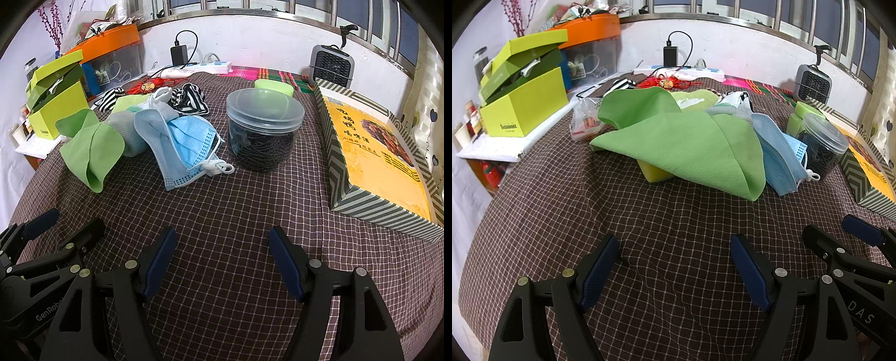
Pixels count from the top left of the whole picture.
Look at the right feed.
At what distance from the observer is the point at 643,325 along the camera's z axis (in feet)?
0.25

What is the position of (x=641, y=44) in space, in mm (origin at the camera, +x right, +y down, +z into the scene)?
(-112, -468, 464)

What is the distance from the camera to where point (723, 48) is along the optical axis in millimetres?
434

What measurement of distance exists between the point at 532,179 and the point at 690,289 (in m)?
0.19

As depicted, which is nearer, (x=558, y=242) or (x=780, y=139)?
(x=558, y=242)

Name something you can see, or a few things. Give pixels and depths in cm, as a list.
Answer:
- green cloth [689,147]: 11.2 cm
- yellow sponge [652,173]: 14.0 cm
- orange-lidded bin [588,53]: 36.2 cm

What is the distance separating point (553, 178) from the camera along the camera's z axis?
6.15 inches

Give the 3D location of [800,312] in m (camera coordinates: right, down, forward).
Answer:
(0.089, 0.091, 0.071)

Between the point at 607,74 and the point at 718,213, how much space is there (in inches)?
22.40

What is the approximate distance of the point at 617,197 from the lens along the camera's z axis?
0.466 ft

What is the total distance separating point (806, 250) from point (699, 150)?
119 mm

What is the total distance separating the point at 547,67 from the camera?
0.793ft

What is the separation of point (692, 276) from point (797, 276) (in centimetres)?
8.1

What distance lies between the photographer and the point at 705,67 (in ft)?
1.46

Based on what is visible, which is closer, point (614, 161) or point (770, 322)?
point (770, 322)

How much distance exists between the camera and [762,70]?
0.46 m

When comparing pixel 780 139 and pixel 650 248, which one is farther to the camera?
pixel 780 139

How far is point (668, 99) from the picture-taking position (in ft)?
0.45
